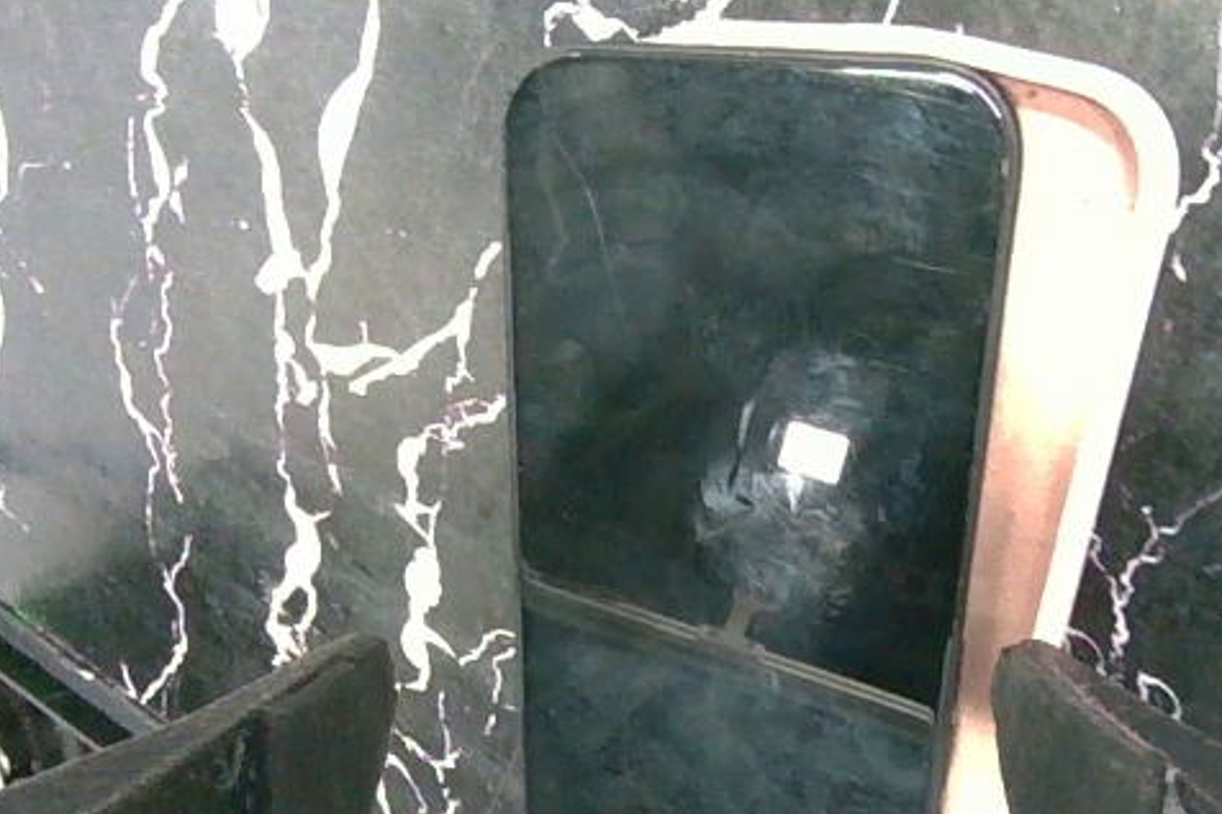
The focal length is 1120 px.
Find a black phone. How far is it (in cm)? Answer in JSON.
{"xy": [763, 199], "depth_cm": 14.3}
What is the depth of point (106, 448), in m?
0.259
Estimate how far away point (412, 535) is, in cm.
22.2
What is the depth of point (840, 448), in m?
0.151
